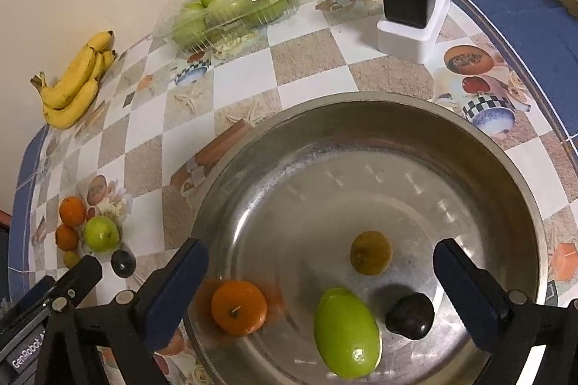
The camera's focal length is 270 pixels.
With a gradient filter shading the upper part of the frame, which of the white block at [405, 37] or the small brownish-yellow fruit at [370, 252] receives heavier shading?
The white block
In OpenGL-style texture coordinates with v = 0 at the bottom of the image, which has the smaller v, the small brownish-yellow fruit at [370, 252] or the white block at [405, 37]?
The small brownish-yellow fruit
